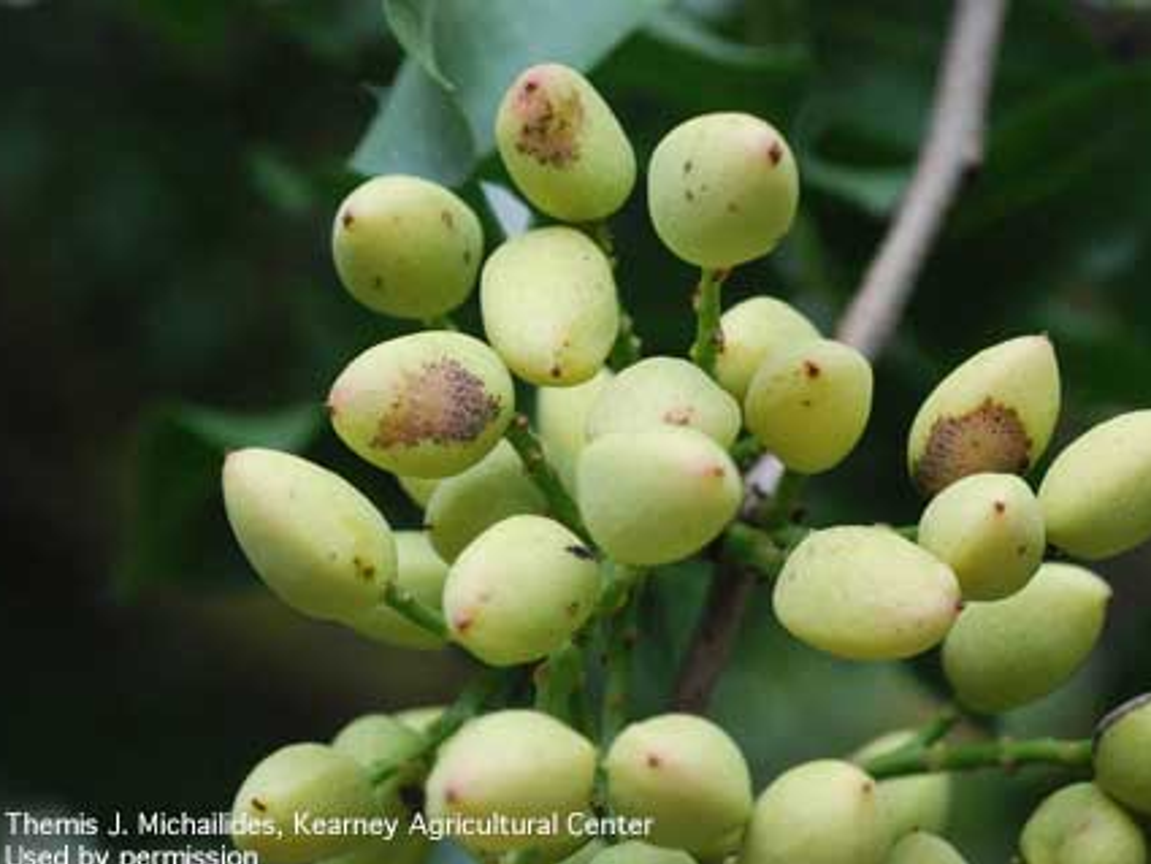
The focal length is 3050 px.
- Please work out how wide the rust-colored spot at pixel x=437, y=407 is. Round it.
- 1 centimetre.
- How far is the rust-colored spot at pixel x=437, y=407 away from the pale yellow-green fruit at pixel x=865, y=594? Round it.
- 6 centimetres.
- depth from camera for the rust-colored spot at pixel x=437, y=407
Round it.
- 37 centimetres.
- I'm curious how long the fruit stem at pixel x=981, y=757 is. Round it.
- 3 centimetres.
